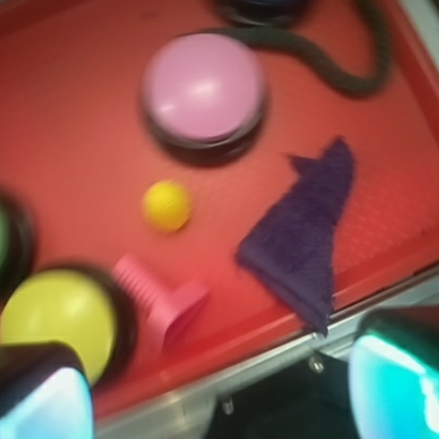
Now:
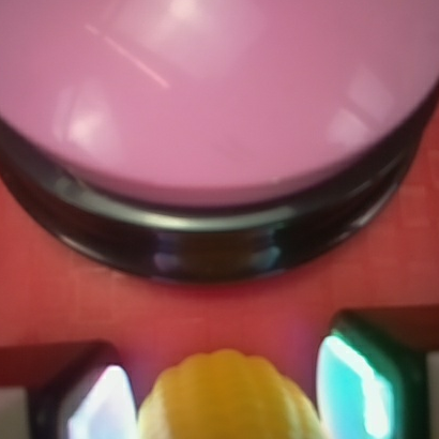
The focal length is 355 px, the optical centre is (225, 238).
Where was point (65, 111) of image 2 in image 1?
[161, 111]
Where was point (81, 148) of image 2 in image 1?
[161, 119]
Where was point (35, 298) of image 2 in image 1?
[134, 149]
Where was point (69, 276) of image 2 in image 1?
[145, 147]
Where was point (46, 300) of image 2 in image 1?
[137, 150]
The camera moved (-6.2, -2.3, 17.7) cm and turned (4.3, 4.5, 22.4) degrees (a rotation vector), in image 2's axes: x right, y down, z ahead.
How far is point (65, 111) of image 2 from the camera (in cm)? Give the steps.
Same point in image 1: (161, 111)
Lens distortion: small
Corrected for the turn = (161, 111) rotated by (-4.3, -4.5, -22.4) degrees = (95, 176)
Disparity in y = 176 − 111 = 65 px
Pixels from centre = 176 − 238 = -62 px
Depth = (focal length × move down − pixels from centre × move ahead) / disparity = (355 × (-2.3) − (-62) × 17.7) / 65 = (-816.5 − (-1097.4)) / 65 = 280.9 / 65 = 4.3 cm
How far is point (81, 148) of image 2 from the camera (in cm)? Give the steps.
Same point in image 1: (161, 119)
Lens distortion: small
Corrected for the turn = (161, 119) rotated by (-4.3, -4.5, -22.4) degrees = (98, 184)
Disparity in y = 184 − 148 = 36 px
Pixels from centre = 184 − 238 = -54 px
Depth = (focal length × move down − pixels from centre × move ahead) / disparity = (355 × (-2.3) − (-54) × 17.7) / 36 = (-816.5 − (-955.8)) / 36 = 139.3 / 36 = 3.9 cm
